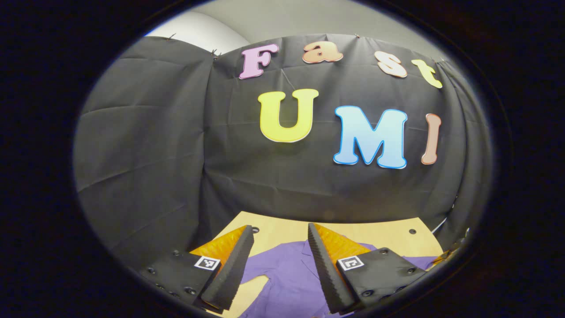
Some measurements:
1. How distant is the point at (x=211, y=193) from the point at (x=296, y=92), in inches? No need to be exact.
39 in
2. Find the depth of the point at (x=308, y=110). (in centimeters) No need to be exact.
69 cm
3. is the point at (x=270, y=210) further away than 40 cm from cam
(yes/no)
yes
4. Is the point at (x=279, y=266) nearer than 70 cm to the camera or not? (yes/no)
yes
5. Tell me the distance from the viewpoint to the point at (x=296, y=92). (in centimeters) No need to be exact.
69 cm
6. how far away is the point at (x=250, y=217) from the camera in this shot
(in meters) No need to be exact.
0.78 m
